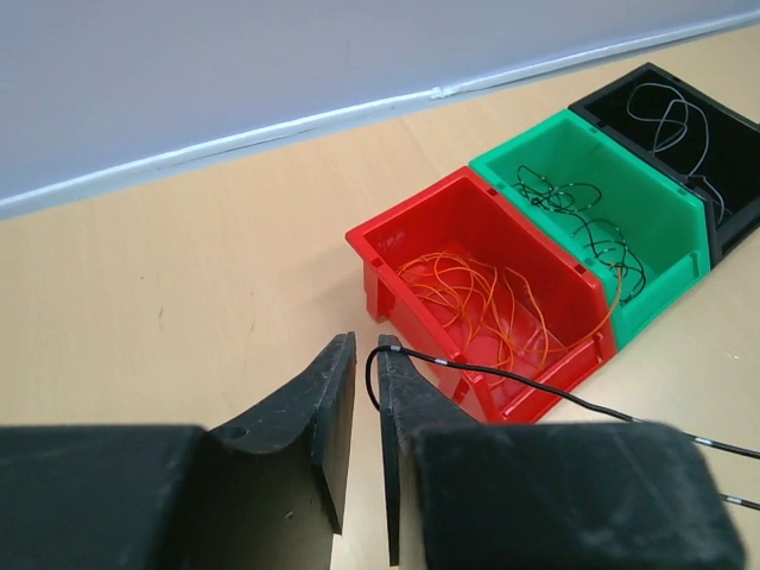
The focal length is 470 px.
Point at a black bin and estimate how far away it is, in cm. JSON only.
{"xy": [626, 109], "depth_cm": 46.3}
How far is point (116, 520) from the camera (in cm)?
3.1
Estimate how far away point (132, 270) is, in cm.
40.6
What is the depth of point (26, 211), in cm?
44.8
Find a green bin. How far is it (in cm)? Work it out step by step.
Position in the image: (643, 207)
Edges: (537, 125), (677, 297)
Apparent span = √((677 - 537)² + (297 - 125)²) = 222 px
Physical span ≈ 18.0 cm
Distance = focal length × physical span / apparent span = 470 × 18.0 / 222 = 38.1 cm
